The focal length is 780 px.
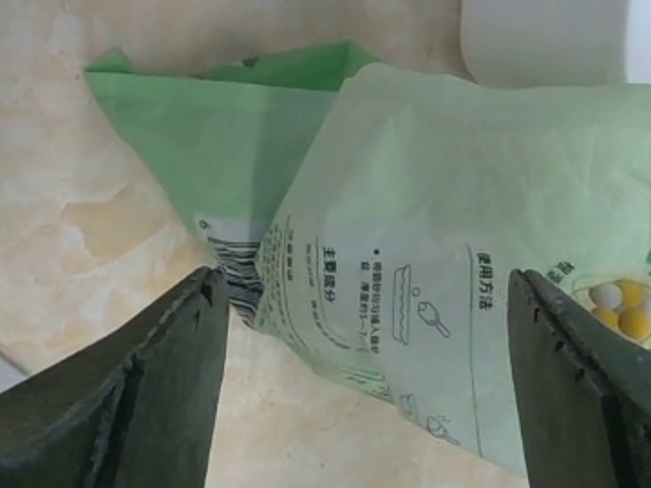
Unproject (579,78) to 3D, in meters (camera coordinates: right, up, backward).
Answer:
(0.100, 0.065, -0.300)

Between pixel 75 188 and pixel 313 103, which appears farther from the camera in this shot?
pixel 75 188

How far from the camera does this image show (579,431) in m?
0.10

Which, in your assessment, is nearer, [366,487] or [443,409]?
[443,409]

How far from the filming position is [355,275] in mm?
242

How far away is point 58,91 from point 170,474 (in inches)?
9.47

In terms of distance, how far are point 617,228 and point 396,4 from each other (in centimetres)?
21.7

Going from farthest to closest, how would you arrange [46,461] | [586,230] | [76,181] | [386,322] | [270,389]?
[270,389] → [76,181] → [386,322] → [586,230] → [46,461]

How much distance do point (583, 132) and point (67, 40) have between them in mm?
215

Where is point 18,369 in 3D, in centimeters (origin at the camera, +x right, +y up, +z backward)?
(-12.6, -5.1, -33.2)

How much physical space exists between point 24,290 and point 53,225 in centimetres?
2.9

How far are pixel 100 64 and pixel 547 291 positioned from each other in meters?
0.24

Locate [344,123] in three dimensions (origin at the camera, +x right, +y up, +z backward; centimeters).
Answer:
(0.6, 3.7, -23.7)

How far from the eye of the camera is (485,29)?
36.6cm

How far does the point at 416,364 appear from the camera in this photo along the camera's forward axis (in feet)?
0.79

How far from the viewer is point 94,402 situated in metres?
0.09

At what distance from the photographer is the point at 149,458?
10.1 cm

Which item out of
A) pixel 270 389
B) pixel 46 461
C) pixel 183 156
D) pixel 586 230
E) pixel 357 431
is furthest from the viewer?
pixel 357 431

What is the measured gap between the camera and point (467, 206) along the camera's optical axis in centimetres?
21.7

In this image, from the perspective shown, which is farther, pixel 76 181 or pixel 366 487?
pixel 366 487

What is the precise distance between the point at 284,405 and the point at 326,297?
16.0 centimetres

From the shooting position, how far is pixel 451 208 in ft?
0.72

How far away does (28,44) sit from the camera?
30.7 centimetres
